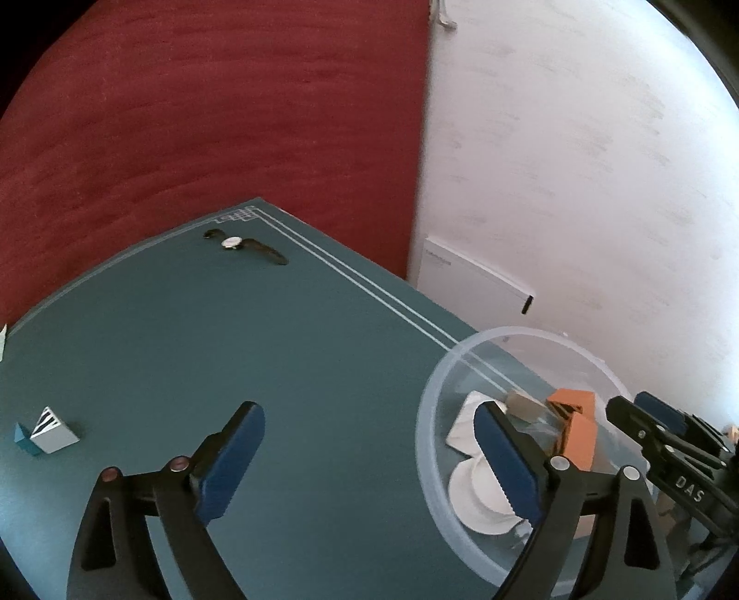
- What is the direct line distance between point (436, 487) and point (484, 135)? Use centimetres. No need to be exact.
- 80 cm
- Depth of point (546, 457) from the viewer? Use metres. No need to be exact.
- 0.07 m
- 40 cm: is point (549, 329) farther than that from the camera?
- yes
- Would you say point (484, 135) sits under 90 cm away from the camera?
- yes
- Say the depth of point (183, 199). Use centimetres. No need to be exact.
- 41 cm
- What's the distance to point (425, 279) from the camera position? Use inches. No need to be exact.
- 40 in
